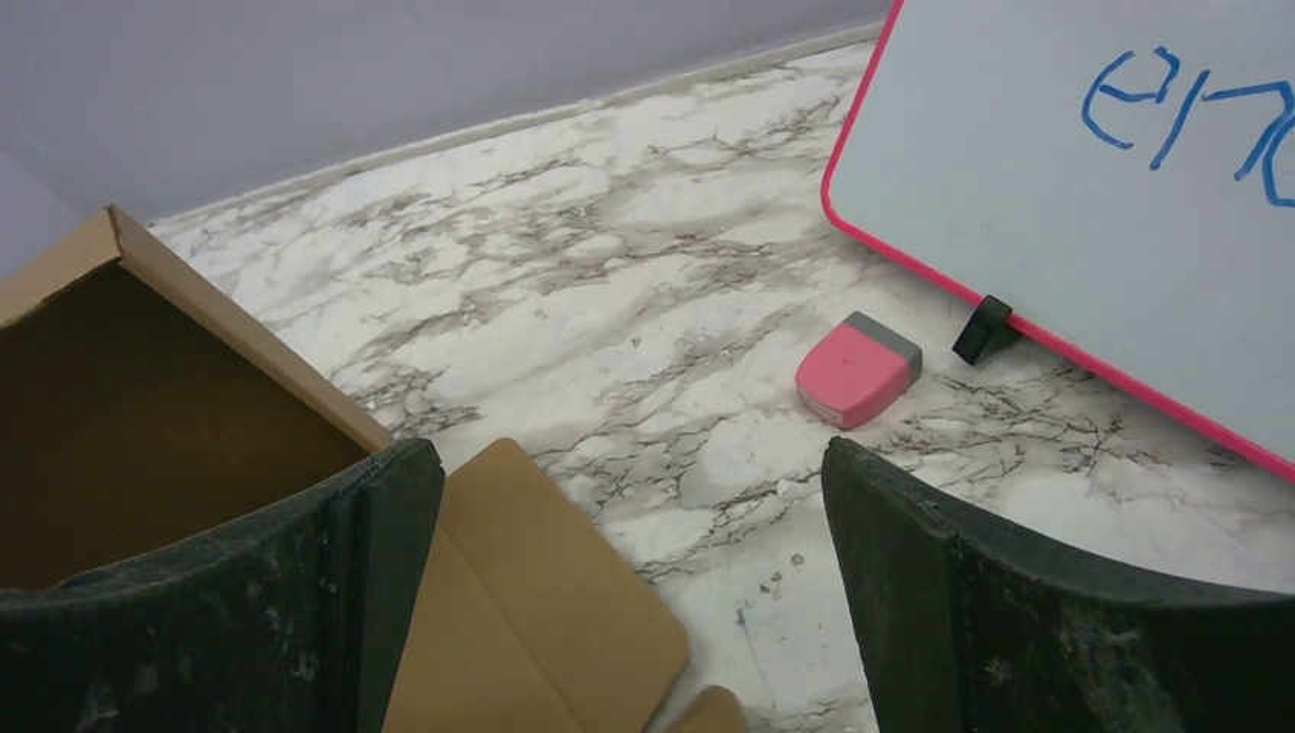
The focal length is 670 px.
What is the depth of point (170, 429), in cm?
30.8
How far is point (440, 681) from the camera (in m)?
0.31
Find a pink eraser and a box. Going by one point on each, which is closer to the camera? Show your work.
Pink eraser: pixel (860, 367), depth ≈ 31.9 cm
Box: pixel (145, 374), depth ≈ 28.8 cm
Compare the depths: 28.8 < 31.9
Answer: box
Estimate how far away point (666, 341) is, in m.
0.40
